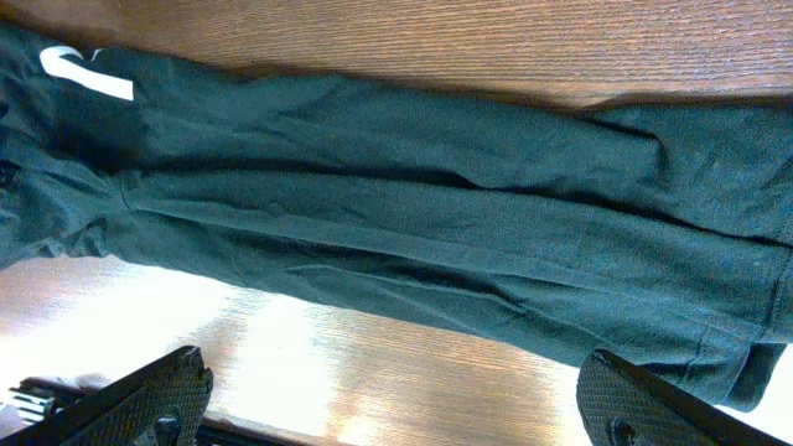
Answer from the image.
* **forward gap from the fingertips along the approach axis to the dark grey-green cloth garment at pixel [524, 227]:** 0.158 metres
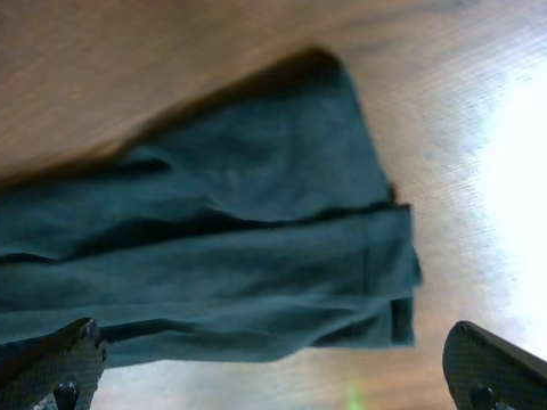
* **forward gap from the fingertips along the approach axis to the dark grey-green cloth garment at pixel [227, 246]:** 0.107 metres
